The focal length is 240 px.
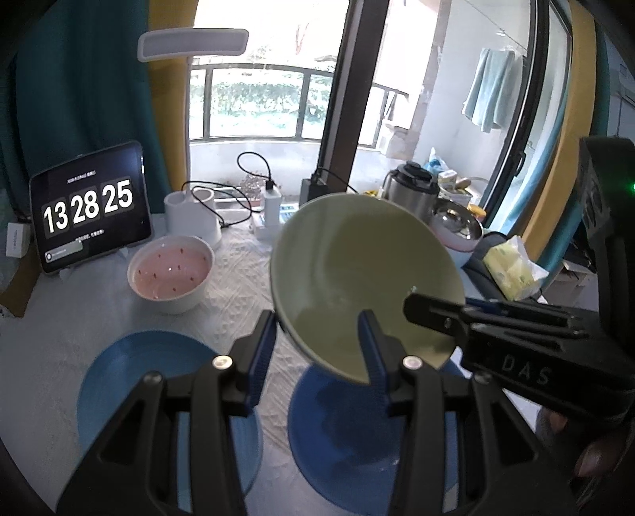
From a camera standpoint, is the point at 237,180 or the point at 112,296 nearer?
the point at 112,296

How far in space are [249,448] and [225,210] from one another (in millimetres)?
420

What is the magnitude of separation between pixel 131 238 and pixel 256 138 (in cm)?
160.3

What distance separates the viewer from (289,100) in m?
1.509

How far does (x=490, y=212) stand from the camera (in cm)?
92.4

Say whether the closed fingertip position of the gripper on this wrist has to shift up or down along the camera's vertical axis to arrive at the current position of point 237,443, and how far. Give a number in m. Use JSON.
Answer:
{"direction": "down", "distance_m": 0.134}

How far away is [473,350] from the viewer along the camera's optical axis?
0.069 m

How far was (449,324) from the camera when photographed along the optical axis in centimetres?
10.2

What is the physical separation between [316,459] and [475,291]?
396 mm

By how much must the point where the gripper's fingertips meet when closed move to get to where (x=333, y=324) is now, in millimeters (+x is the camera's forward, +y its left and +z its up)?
(34, -12, -13)

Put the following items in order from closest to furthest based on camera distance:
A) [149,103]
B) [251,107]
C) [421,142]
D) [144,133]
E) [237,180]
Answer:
[149,103]
[144,133]
[251,107]
[237,180]
[421,142]

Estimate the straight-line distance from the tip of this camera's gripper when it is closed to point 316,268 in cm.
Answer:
4.9

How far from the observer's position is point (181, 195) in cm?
36.7

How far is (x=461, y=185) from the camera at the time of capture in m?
0.490

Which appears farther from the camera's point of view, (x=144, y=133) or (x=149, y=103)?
(x=144, y=133)

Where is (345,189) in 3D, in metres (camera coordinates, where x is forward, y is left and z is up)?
(0.618, -0.076, 0.173)

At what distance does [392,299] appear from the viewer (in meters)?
0.175

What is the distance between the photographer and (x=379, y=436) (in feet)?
0.646

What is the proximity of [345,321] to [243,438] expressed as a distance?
144 mm

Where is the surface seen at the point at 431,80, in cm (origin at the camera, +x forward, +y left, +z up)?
(158.1, -103.5, 157.9)

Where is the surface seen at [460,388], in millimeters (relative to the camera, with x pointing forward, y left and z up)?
(65, -51, -46)

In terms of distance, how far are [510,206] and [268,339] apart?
145.0 cm

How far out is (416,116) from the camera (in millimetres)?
1831

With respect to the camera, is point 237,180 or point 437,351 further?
point 237,180

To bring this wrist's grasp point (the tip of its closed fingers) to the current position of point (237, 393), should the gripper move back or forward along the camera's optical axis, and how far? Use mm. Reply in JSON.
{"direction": "back", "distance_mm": 62}

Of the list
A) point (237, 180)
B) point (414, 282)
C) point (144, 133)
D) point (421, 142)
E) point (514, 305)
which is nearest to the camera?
point (514, 305)

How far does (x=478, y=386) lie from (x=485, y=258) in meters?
0.458
